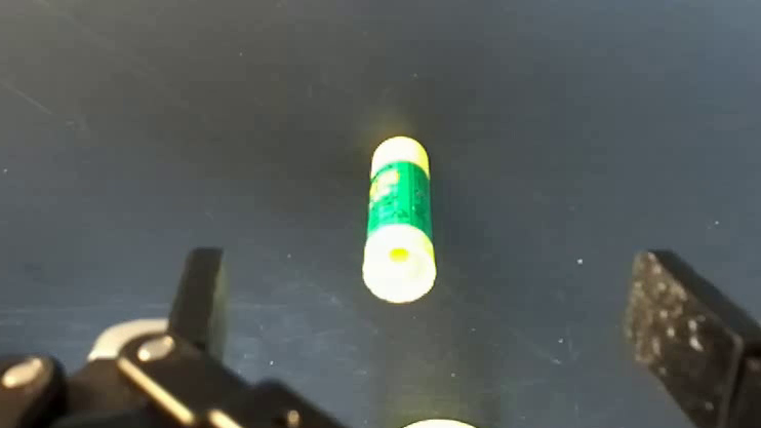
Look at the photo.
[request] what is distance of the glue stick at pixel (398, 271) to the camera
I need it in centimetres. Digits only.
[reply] 32.9
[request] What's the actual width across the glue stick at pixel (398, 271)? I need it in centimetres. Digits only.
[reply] 2.8
